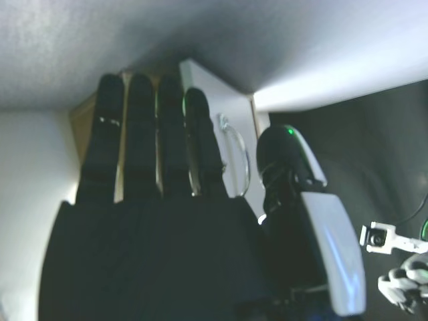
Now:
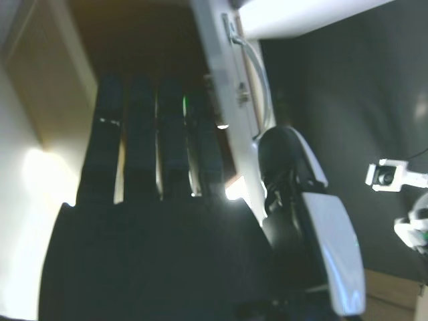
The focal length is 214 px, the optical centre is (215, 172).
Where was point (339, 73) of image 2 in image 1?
[338, 142]
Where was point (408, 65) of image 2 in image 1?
[398, 140]
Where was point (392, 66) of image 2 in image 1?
[384, 140]
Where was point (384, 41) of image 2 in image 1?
[376, 120]
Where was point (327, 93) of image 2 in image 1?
[328, 159]
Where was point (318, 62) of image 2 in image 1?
[319, 132]
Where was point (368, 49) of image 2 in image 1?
[363, 125]
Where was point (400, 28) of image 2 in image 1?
[389, 110]
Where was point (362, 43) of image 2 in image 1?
[357, 119]
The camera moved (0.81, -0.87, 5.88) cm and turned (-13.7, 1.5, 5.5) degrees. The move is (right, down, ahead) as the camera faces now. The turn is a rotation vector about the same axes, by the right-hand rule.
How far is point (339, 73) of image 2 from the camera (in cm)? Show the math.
In image 1: (338, 142)
Lens distortion: too large to triangulate
Depth by eye ≈ 71.7 cm
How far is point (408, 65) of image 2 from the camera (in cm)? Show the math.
In image 1: (398, 140)
Lens distortion: too large to triangulate
Depth by eye ≈ 58.6 cm
